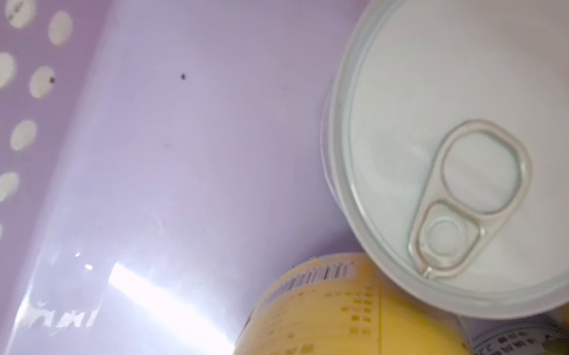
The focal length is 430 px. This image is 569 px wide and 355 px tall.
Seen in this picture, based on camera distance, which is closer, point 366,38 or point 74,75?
point 366,38

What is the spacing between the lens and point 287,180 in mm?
155

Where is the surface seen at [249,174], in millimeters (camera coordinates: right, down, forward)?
(-11, 0, 156)

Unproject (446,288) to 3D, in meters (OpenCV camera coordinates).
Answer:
(0.036, 0.023, 0.089)

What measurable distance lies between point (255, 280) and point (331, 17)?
90mm

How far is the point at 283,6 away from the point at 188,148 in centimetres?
5.5

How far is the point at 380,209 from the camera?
0.299 ft

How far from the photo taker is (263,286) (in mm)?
158

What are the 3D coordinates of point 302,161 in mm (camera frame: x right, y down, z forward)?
(7, -5, 154)

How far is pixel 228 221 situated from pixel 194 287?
2.5 cm

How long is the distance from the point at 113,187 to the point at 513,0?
0.133m

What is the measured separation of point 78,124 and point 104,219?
0.031m

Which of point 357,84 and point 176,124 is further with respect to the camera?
point 176,124

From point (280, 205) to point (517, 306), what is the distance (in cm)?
8.7

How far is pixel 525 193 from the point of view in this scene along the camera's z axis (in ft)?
0.287

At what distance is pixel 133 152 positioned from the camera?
15.9 cm

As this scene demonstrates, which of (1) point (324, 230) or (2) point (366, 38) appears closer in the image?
(2) point (366, 38)

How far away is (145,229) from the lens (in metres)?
0.160

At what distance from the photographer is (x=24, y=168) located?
0.150 m

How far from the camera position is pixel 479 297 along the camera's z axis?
8.9cm

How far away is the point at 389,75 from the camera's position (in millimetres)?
91
